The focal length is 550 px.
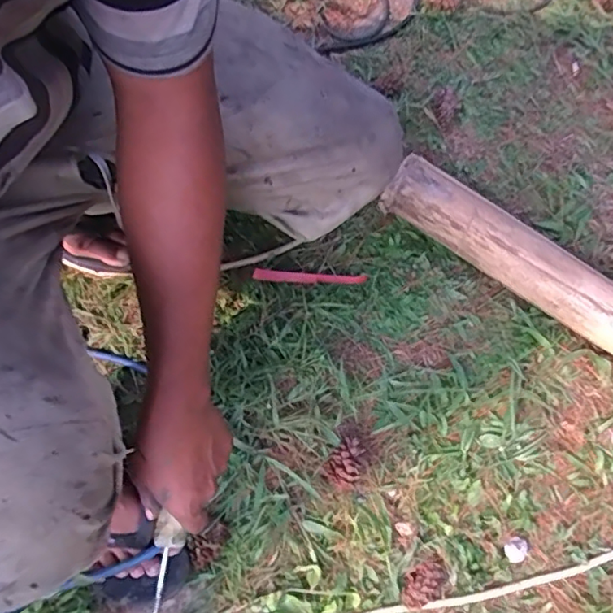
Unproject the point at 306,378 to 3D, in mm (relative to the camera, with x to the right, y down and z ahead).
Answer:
(1, 95, 720)

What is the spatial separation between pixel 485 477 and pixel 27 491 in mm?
603

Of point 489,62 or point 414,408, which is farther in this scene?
point 489,62

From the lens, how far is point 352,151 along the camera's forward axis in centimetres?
57.3

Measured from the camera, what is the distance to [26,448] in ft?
0.819

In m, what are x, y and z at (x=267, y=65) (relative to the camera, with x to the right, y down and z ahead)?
(-0.038, -0.232, 0.524)

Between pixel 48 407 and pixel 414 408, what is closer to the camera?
pixel 48 407

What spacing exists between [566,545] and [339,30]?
0.827 m

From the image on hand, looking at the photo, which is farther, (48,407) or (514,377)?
(514,377)

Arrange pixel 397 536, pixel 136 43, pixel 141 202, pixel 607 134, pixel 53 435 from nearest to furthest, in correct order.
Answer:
pixel 53 435, pixel 136 43, pixel 141 202, pixel 397 536, pixel 607 134

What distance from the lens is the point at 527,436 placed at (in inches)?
28.56

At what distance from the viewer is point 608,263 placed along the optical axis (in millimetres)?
789

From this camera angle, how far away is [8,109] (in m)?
0.277

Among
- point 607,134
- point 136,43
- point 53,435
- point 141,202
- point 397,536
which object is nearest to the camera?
point 53,435

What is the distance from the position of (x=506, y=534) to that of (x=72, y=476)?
0.595m

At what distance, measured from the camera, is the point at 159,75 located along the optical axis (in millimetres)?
347

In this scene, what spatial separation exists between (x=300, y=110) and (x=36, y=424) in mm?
390

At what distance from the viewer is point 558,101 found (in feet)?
2.916

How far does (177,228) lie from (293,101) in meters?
0.205

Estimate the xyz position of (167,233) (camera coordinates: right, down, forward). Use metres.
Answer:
(-0.104, -0.054, 0.408)

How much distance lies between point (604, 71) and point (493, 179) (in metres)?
0.283

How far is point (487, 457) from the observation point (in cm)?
71.7

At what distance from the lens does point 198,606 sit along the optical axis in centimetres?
65.0
